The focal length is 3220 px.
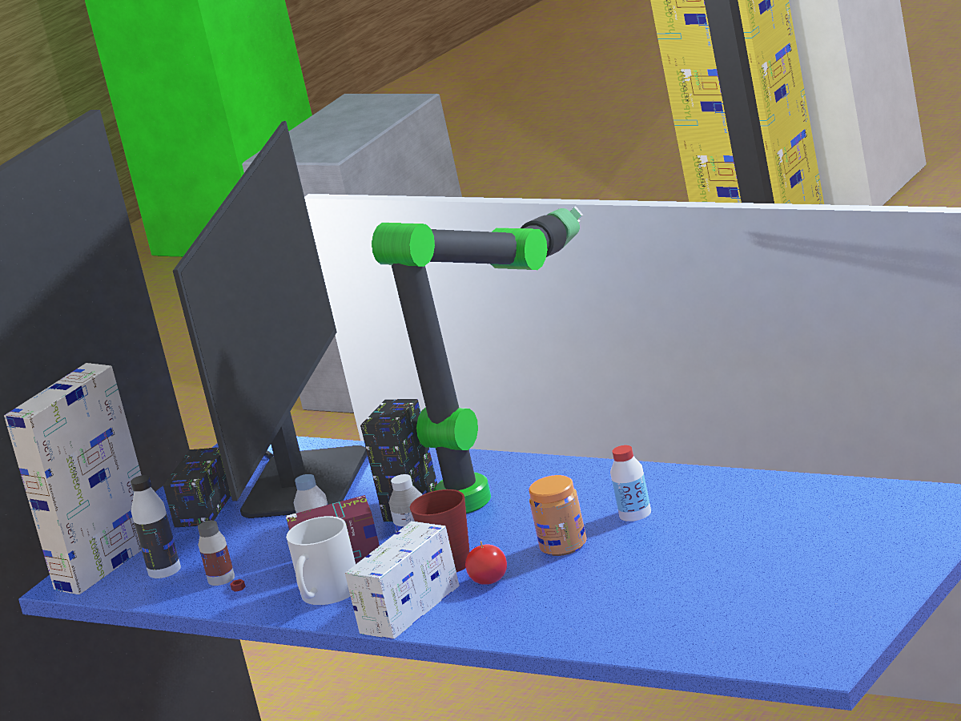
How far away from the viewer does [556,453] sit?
5551 millimetres

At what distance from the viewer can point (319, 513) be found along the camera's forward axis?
16.008ft

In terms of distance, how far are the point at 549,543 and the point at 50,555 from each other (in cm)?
79.9

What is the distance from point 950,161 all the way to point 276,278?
2.90 m

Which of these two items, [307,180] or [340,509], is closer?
[340,509]

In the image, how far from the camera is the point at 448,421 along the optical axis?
4907mm

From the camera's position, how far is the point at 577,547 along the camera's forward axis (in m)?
4.76

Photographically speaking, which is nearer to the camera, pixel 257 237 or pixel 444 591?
pixel 444 591

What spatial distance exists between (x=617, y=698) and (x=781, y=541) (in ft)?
3.29

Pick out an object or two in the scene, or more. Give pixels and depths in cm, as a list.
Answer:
- bottle (629, 485): 479.4 cm

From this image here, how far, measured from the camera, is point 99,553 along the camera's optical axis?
5.00 metres

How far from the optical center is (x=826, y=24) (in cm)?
725.2

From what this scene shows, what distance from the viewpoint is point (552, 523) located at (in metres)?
4.73

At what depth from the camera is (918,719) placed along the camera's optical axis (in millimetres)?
5314

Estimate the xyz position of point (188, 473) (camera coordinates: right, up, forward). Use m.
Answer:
(-0.465, -0.179, 5.126)

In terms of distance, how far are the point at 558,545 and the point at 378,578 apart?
0.31 meters

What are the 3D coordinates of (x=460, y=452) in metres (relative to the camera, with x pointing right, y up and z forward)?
(-0.031, -0.141, 4.938)

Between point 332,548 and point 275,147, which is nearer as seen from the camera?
point 332,548
